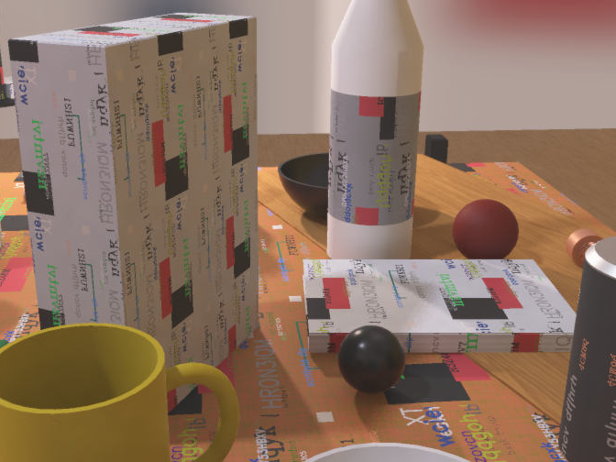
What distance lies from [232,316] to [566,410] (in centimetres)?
22.6

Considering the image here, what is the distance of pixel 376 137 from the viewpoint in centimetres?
65.6

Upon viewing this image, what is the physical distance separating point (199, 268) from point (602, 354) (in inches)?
9.29

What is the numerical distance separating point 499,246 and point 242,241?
0.248 metres

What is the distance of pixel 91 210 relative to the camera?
40.9cm

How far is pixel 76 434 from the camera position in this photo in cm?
32.1

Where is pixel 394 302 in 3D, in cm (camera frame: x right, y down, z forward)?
(6.4, 5.4, 59.9)

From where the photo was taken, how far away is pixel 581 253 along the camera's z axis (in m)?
0.694

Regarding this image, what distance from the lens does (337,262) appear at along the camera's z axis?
67.1cm

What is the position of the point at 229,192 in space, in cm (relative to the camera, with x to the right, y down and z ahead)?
(-5.1, -2.5, 51.8)

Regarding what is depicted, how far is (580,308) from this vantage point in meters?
0.418

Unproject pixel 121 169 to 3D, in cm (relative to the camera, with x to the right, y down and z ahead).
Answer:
(-9.4, -3.1, 40.2)

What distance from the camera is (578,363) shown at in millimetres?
421

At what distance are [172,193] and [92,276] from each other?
0.066 meters

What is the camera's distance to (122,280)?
417mm

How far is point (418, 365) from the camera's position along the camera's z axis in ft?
1.791

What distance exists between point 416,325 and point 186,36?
25.7 cm

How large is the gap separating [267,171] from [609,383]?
0.624 metres
